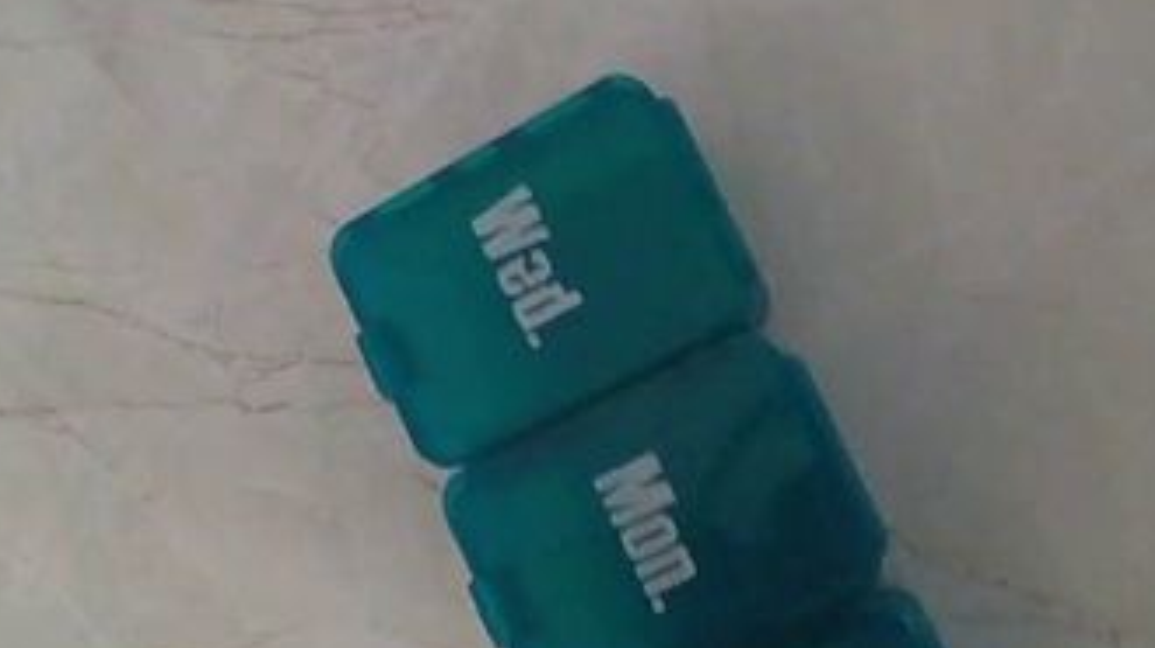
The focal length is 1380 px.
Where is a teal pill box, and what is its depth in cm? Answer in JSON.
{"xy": [572, 257], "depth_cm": 14.0}
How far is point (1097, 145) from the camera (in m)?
0.147
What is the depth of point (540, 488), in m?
0.140
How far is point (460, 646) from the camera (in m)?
0.167
